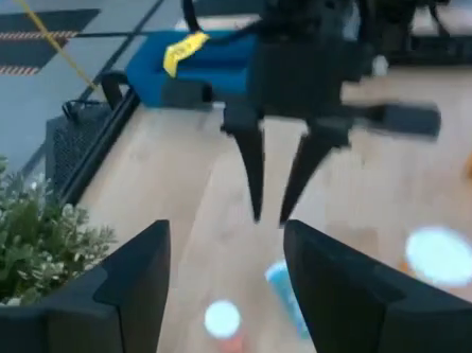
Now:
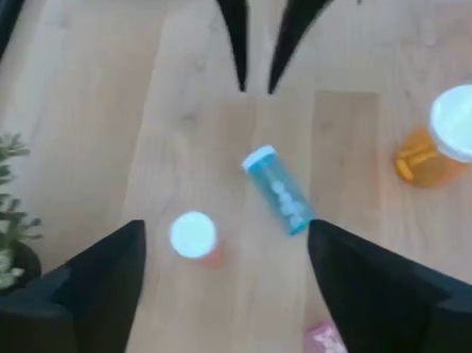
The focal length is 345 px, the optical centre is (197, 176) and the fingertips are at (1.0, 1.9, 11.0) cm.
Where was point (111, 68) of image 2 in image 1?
[172, 192]
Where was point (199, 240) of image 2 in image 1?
[227, 322]
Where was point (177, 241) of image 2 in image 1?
[210, 320]
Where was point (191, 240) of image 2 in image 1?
[220, 322]
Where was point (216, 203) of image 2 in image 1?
[243, 301]
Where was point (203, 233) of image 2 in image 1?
[230, 317]
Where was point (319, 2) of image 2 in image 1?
[323, 152]
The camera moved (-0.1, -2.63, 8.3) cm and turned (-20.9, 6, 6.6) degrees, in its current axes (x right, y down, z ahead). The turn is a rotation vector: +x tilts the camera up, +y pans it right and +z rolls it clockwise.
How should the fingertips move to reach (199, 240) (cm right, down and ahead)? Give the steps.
Same point in image 1: (227, 322)
Lens distortion: small
Corrected for the turn = (227, 322) rotated by (20.9, -6, -6.6) degrees = (198, 186)
Parallax in y = 186 - 240 = -54 px
Pixels from centre = 186 - 176 = 10 px
Depth = (focal length × move down - pixels from centre × move ahead) / parallax = (345 × (-2.63) - 10 × 8.3) / (-54) = (-907.35 - 83) / (-54) = -990.35 / (-54) = 18.3 cm
Right of the camera = (x - centre x) × depth / focal length = (199 - 197) × 18.3 / 345 = 0.1 cm
Down from the camera = (y - centre y) × depth / focal length = (240 - 176) × 18.3 / 345 = 3.4 cm
From the fingertips = (right, down, depth) - fingertips = (0.1, 3.4, 18.3) - (1.0, 1.9, 11.0) = (-0.9, 1.5, 7.3) cm
Would the fingertips close on that exact spot? no
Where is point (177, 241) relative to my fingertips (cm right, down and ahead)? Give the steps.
Same point in image 1: (210, 320)
Lens distortion: small
Corrected for the turn = (210, 320) rotated by (20.9, -6, -6.6) degrees = (182, 187)
Parallax in y = 187 - 241 = -54 px
Pixels from centre = 187 - 176 = 11 px
Depth = (focal length × move down - pixels from centre × move ahead) / parallax = (345 × (-2.63) - 11 × 8.3) / (-54) = (-907.35 - 91.3) / (-54) = -998.65 / (-54) = 18.5 cm
Right of the camera = (x - centre x) × depth / focal length = (177 - 197) × 18.5 / 345 = -1.1 cm
Down from the camera = (y - centre y) × depth / focal length = (241 - 176) × 18.5 / 345 = 3.5 cm
From the fingertips = (right, down, depth) - fingertips = (-1.1, 3.5, 18.5) - (1.0, 1.9, 11.0) = (-2.1, 1.6, 7.5) cm
Would the fingertips close on that exact spot? no
